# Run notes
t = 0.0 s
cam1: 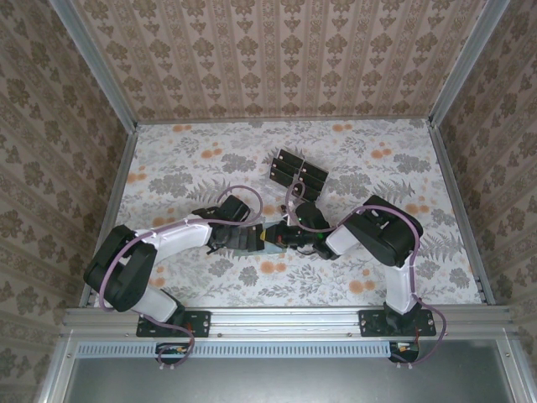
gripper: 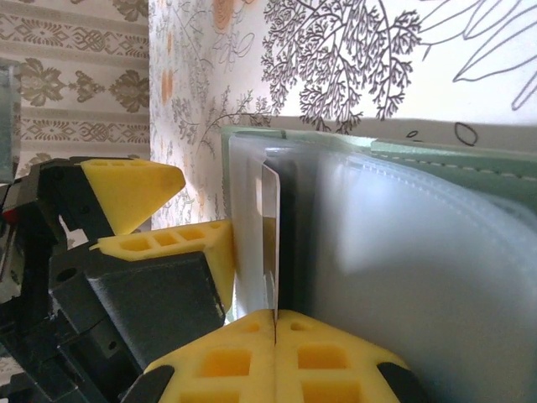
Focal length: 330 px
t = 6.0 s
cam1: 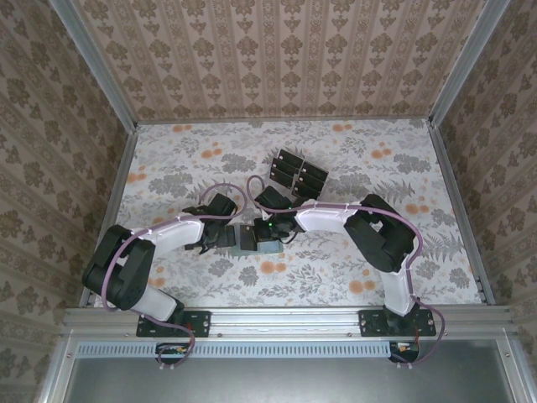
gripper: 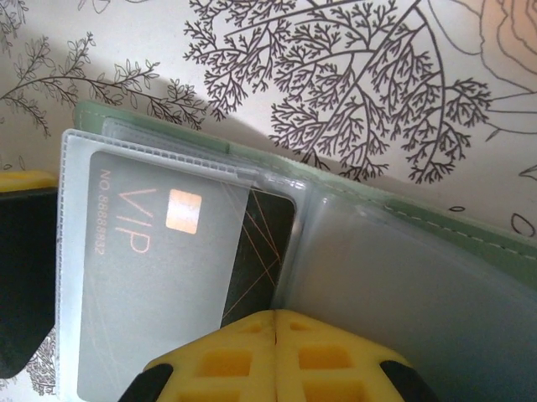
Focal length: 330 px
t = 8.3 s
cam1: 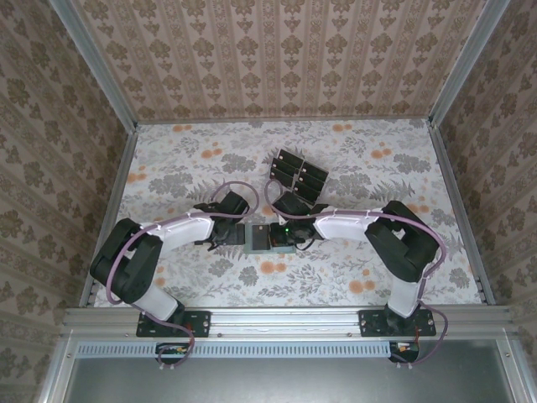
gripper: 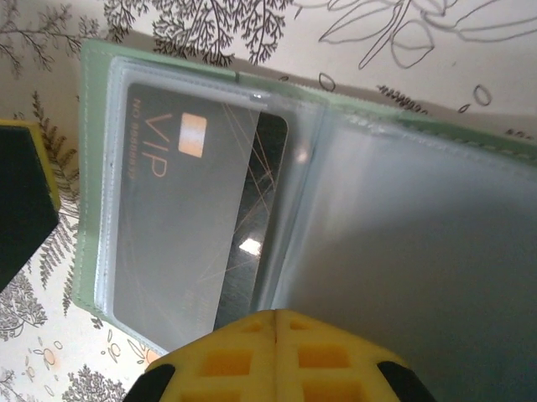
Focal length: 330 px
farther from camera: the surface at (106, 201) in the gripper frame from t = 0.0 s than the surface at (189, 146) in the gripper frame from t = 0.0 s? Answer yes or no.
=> no
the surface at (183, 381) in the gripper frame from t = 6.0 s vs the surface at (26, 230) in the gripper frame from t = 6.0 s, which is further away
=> the surface at (26, 230) in the gripper frame from t = 6.0 s
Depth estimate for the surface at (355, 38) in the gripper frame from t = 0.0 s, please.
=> about 8.5 centimeters
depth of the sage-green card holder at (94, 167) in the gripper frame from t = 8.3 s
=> about 12.7 centimeters
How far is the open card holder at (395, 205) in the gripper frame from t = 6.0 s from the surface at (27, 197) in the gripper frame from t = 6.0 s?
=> about 9.9 centimeters
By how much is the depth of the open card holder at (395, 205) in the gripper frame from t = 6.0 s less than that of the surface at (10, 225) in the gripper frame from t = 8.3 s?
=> 2.7 centimeters
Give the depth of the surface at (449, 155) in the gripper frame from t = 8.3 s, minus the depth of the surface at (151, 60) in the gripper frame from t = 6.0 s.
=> -3.1 centimeters
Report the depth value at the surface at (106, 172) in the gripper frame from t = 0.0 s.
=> about 20.0 centimeters
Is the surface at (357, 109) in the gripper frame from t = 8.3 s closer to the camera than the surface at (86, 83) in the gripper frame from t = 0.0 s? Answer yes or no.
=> yes
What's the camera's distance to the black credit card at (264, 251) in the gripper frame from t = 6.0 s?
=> about 8.9 centimeters
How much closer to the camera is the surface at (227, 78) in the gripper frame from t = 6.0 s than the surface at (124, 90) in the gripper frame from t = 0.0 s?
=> 44.9 centimeters
